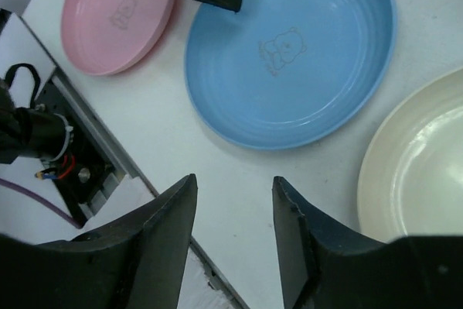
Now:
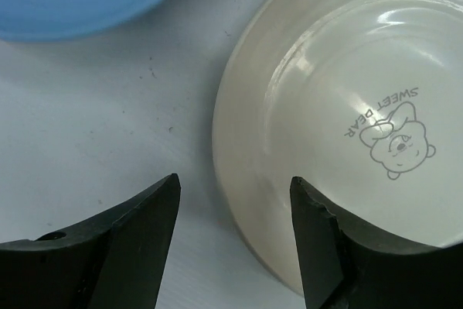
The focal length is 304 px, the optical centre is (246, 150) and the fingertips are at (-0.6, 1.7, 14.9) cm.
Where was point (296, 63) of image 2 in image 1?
[420, 148]
